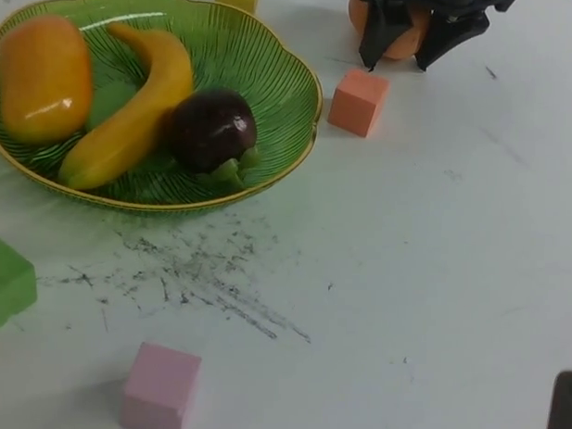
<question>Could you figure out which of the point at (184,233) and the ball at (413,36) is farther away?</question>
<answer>the ball at (413,36)</answer>
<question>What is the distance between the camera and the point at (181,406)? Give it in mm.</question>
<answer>~423 millimetres</answer>
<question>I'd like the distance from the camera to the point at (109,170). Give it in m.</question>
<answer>~0.538 metres</answer>
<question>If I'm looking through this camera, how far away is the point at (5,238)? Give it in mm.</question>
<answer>~520 millimetres</answer>
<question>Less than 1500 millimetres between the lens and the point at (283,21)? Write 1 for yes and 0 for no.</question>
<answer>1</answer>
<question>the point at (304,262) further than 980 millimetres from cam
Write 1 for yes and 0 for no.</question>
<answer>0</answer>
